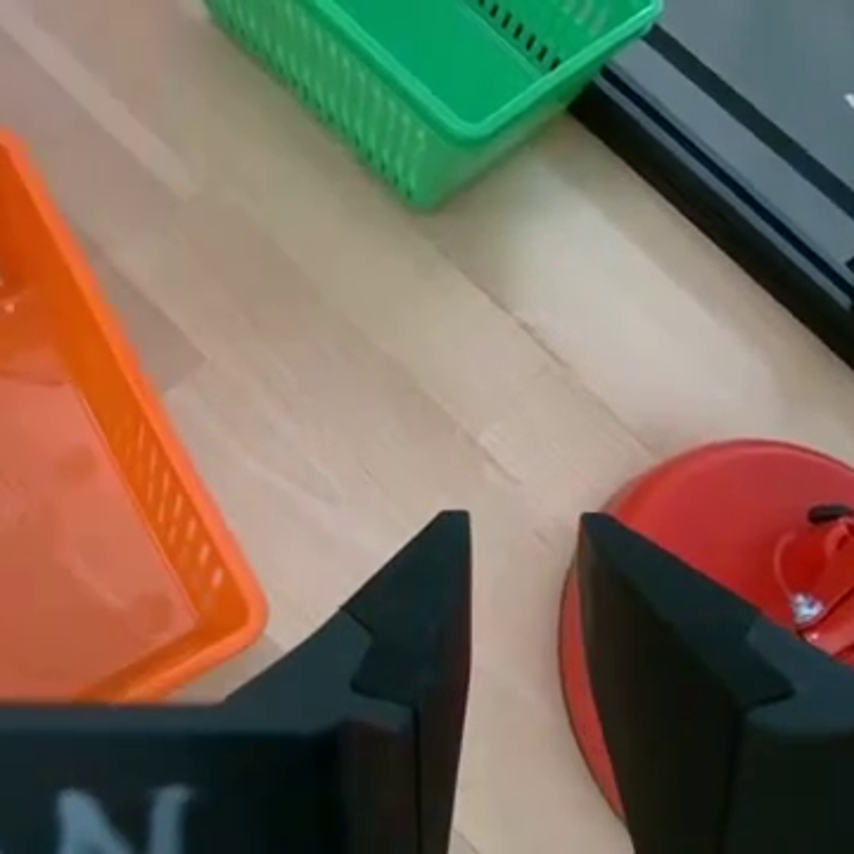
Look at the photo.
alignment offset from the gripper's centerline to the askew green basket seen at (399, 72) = left 3 centimeters; up 8 centimeters
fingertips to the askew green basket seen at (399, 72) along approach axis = 17 centimeters
